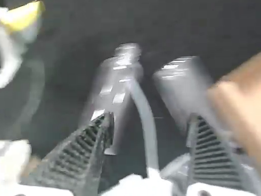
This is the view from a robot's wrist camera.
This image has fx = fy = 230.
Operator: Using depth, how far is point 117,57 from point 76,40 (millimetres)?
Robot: 54 mm
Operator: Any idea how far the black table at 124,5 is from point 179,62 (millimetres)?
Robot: 96 mm or so.
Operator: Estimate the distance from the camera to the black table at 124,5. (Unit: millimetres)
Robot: Approximately 267 mm.
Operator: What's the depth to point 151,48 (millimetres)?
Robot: It's 257 mm away.
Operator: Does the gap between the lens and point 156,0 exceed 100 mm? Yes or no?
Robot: yes
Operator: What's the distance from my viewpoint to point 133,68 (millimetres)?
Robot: 253 mm from the camera.
